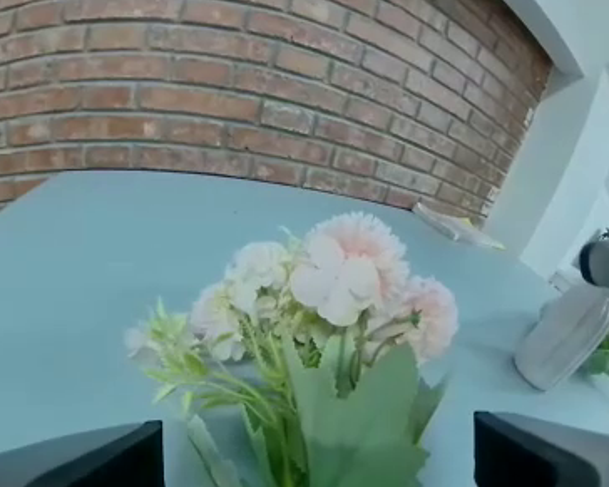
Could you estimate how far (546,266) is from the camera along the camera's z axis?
0.770 m

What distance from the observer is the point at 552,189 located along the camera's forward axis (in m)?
0.606

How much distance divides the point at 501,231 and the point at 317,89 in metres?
0.769

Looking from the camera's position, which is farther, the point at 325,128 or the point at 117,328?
the point at 325,128

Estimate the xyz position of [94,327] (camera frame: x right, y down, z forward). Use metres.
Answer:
(-0.150, 0.051, 0.145)

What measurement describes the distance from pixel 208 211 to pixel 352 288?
306mm

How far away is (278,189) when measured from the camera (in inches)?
21.61

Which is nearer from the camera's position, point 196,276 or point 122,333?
point 122,333

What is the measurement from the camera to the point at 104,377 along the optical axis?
11.6 centimetres

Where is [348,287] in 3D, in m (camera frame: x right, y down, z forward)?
(0.020, 0.019, 0.111)

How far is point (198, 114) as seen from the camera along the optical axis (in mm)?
484

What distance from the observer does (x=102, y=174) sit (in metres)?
0.438

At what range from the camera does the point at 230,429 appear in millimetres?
118

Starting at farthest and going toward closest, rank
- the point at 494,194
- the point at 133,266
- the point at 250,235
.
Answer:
1. the point at 494,194
2. the point at 250,235
3. the point at 133,266

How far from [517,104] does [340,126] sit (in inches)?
24.98

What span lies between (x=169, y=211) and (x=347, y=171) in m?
0.430

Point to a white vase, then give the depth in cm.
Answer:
[559, 340], 15.5 cm

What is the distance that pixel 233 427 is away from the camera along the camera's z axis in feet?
0.389
